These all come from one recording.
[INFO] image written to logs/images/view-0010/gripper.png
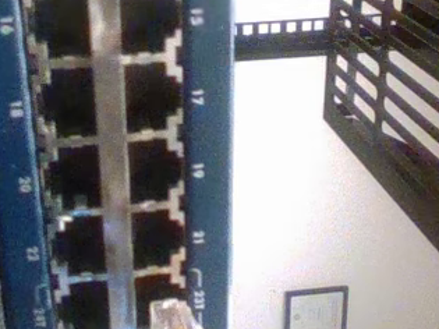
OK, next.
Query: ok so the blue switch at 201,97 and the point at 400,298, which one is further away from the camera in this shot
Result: the point at 400,298
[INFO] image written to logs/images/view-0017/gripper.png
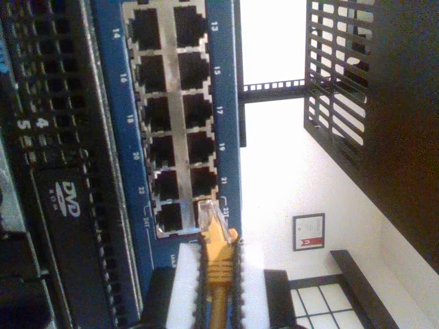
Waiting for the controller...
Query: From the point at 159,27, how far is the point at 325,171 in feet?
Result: About 8.7 ft, straight-line.
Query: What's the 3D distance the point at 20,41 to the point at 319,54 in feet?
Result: Estimated: 1.4 ft.
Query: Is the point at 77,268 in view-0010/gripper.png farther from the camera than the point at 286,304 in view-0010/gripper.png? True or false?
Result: False.
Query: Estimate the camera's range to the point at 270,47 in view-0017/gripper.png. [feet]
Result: It's roughly 8.3 ft from the lens.
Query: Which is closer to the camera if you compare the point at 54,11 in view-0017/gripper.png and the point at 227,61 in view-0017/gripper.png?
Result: Pretty sure it's the point at 54,11 in view-0017/gripper.png.
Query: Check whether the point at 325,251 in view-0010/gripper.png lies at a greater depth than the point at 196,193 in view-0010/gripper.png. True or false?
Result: True.
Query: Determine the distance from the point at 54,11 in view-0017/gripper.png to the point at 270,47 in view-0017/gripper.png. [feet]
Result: That's roughly 8.2 ft.
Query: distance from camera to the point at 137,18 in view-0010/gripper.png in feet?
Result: 0.5 ft.
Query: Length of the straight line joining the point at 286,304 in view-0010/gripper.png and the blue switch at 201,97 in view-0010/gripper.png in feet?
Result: ~8.8 ft
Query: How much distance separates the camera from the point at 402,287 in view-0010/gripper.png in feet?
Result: Its depth is about 9.3 ft.
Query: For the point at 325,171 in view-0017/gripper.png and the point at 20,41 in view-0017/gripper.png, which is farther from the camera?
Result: The farther one is the point at 325,171 in view-0017/gripper.png.
